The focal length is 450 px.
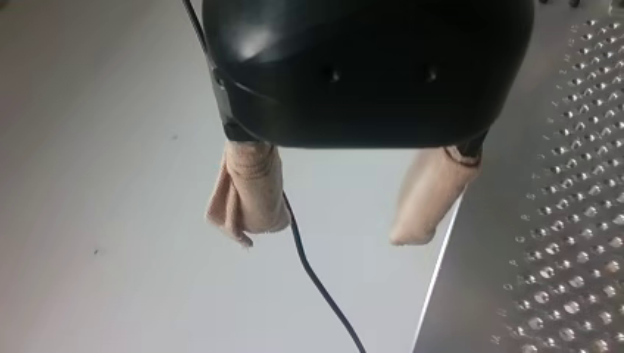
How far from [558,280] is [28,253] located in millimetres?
1332

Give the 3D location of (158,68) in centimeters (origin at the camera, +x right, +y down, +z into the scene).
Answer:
(-54.1, -41.6, 152.7)

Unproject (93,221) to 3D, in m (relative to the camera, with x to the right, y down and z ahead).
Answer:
(-0.623, 0.086, 1.250)

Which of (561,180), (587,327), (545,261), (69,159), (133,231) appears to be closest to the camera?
(587,327)

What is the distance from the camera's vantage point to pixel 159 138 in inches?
53.59

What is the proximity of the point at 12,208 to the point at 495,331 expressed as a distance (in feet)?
4.74

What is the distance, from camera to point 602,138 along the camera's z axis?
1.243 ft

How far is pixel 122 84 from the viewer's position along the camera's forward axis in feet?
4.98

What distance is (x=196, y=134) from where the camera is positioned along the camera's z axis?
134.1 cm

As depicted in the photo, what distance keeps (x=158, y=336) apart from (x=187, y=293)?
11.4 centimetres

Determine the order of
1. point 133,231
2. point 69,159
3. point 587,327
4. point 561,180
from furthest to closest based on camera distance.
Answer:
point 69,159 → point 133,231 → point 561,180 → point 587,327

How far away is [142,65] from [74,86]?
0.816 ft

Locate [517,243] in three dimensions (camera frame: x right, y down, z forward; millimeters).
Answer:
(154, 41, 346)

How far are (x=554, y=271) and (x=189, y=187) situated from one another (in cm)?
106.1

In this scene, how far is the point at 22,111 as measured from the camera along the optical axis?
1.54m

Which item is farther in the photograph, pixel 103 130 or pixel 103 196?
pixel 103 130

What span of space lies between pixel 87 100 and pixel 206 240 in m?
0.74

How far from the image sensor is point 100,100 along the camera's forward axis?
4.913 ft

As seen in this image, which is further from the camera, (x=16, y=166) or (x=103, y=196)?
(x=16, y=166)

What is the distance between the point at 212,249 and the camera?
1138mm

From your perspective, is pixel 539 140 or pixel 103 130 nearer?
pixel 539 140

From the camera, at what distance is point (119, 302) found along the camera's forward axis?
43.83 inches

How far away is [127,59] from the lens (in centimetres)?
158.1
